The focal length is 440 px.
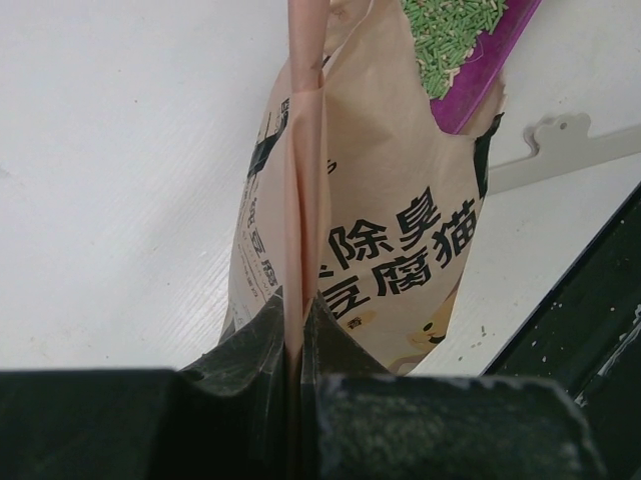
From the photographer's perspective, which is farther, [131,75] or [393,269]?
[131,75]

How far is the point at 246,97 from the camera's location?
0.37 metres

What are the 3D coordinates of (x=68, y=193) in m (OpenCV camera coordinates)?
(-0.215, -0.040, 0.367)

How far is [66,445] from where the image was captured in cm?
3.0

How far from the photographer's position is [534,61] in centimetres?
36.4

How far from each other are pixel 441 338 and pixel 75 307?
0.30 metres

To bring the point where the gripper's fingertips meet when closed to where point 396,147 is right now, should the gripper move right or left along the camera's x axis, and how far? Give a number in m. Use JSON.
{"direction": "right", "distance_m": 0.031}

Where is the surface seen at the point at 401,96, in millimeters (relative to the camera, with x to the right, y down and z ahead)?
(26, -46, 139)

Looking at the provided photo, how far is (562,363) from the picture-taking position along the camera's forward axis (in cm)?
34.7

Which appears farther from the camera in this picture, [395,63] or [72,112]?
[72,112]

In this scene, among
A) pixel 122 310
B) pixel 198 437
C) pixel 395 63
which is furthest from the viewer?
pixel 122 310

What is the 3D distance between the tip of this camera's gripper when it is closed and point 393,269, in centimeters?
5.2

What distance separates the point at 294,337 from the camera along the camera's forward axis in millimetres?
107

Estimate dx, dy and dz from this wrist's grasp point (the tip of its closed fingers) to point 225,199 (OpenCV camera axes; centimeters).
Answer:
(-7.3, -5.2, 21.4)

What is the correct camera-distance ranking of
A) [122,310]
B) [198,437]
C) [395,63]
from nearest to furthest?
[198,437], [395,63], [122,310]

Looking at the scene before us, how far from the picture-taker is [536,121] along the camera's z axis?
360 mm

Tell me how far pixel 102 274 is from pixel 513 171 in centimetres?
35.1

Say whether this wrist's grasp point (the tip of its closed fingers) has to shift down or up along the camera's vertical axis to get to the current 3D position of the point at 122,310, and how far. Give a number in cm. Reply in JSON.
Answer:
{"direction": "down", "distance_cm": 4.1}

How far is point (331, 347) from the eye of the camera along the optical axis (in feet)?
0.30

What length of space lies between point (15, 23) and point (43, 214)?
0.17 m

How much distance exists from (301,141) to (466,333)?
0.30 metres

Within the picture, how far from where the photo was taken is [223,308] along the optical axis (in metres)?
0.36

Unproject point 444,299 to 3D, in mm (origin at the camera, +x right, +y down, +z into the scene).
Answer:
(62, 30, 218)

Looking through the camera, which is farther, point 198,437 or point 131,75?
point 131,75

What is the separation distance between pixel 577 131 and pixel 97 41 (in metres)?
0.41

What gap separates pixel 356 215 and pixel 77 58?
34.5 cm

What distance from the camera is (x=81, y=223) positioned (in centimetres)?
36.5
